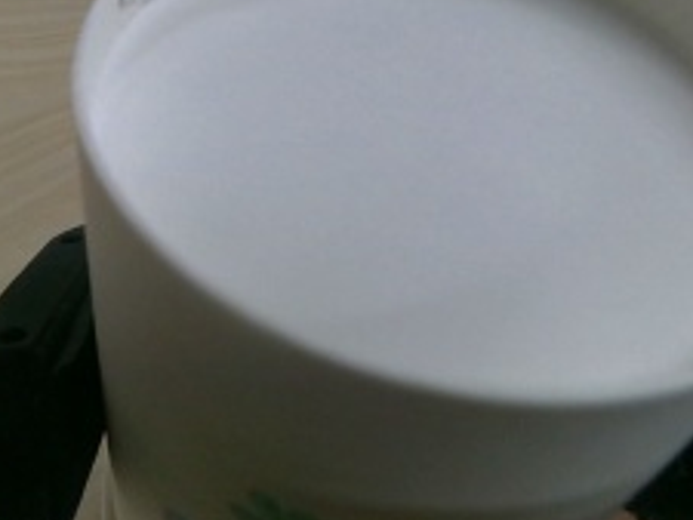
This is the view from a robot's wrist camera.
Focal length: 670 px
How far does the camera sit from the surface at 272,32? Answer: 7.5 centimeters
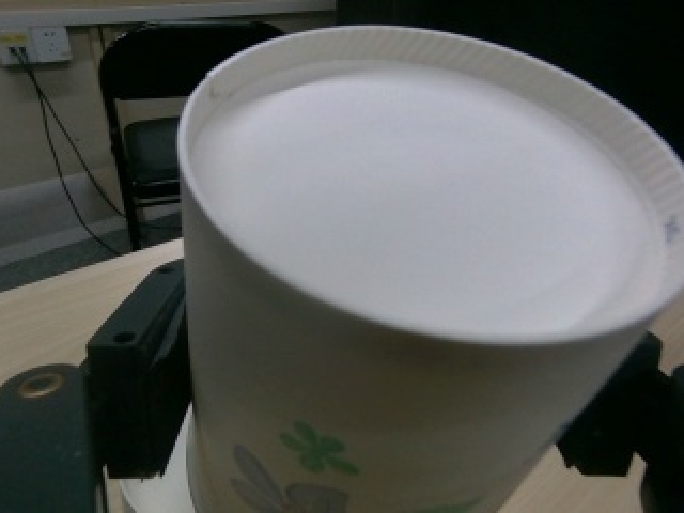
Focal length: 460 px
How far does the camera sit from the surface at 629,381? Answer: 7.3 centimeters
